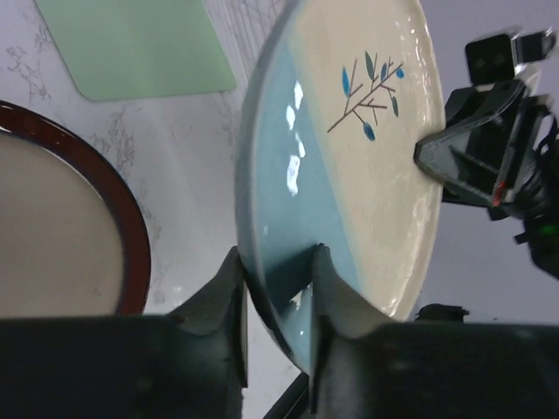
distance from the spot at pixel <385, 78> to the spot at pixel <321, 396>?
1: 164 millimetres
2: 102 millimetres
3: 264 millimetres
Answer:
1
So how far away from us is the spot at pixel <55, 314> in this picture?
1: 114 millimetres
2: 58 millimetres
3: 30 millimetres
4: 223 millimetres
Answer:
4
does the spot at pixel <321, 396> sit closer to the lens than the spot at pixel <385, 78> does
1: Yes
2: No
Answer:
1
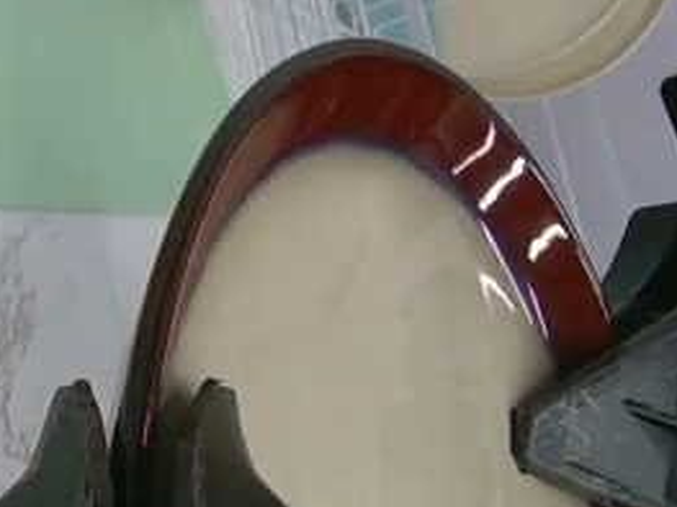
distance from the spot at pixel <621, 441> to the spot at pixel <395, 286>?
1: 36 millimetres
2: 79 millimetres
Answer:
2
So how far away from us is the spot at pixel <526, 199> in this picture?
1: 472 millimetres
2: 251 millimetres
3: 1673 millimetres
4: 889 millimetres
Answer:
2
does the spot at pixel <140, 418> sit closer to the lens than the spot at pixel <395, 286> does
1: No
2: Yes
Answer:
2
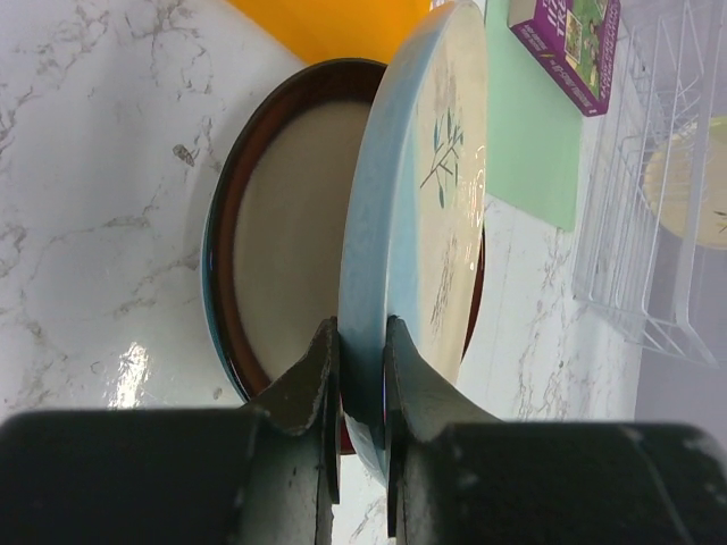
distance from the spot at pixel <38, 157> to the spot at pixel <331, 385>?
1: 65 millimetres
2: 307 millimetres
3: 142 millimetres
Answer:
3
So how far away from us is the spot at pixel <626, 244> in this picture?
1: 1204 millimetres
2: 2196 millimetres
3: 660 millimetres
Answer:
3
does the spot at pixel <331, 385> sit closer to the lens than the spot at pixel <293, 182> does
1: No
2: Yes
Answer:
2
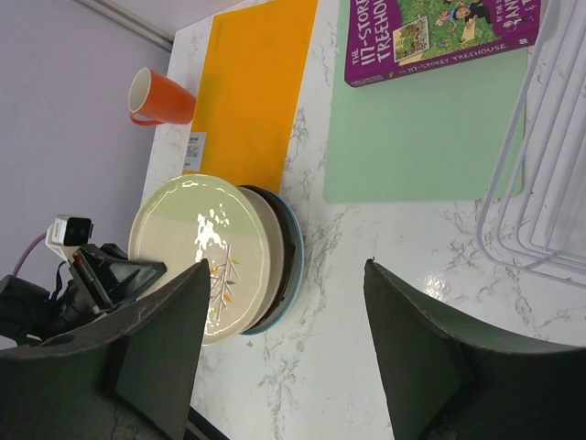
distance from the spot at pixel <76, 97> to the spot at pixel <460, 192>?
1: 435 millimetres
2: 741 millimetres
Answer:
2
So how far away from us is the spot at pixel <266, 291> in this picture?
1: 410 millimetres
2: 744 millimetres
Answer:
1
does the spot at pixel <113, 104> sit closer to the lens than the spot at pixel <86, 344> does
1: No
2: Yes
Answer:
1
